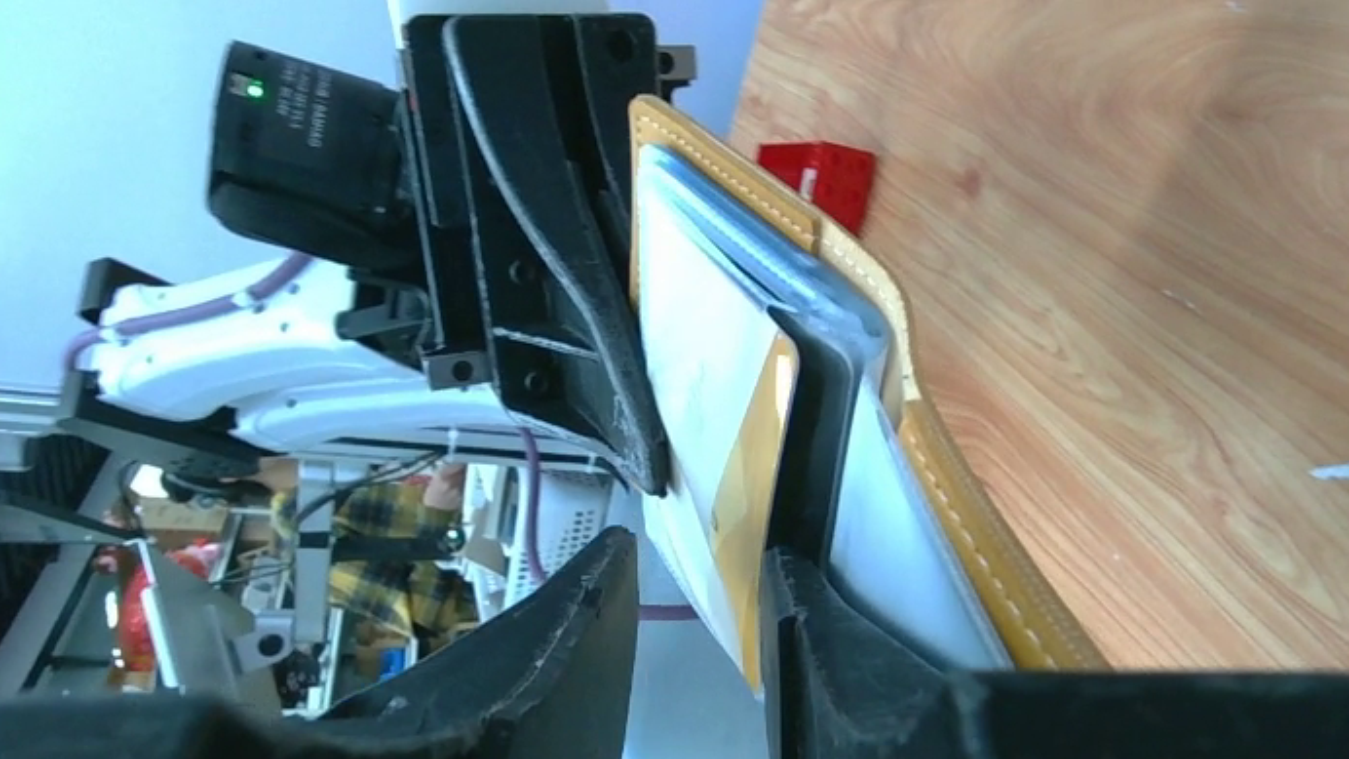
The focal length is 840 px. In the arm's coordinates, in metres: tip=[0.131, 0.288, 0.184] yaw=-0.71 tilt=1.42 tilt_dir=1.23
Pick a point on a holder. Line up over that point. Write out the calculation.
Holder: at (963, 539)
Where the gripper would land: (1328, 587)
Error right in the image ≈ 0.057 m (as if seen from straight overhead; perspective puts the point's pixel left of the landing spot)
Error up in the image ≈ -0.008 m (as if seen from straight overhead; perspective puts the point's pixel above the landing spot)
Image right, in the arm's axes = (cos(yaw), sin(yaw)) = (cos(-0.71), sin(-0.71)) = (0.758, -0.652)
Image up, in the arm's axes = (-sin(yaw), cos(yaw)) = (0.652, 0.758)
Move = error right * image right + error up * image up = 0.057 * (0.758, -0.652) + (-0.008) * (0.652, 0.758) = (0.038, -0.043) m
Target = tip + move = (0.131, 0.288) + (0.038, -0.043) = (0.169, 0.245) m
Distance to move = sqrt(0.038^2 + (-0.043)^2) = 0.057 m
Lined up to begin with (within 0.02 m)? 0.057 >= 0.02, so no
